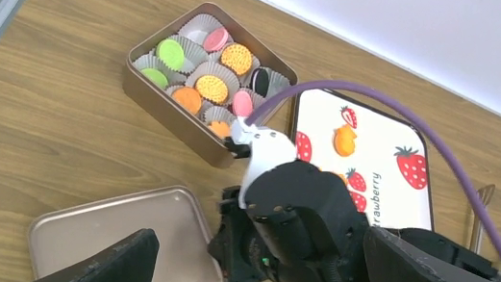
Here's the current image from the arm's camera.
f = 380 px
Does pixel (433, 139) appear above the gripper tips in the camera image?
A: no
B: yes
B: yes
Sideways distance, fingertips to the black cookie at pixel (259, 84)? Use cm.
left by 0.4 cm
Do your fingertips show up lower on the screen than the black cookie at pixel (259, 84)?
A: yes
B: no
A: yes
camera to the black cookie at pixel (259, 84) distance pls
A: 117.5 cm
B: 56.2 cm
B: 56.2 cm
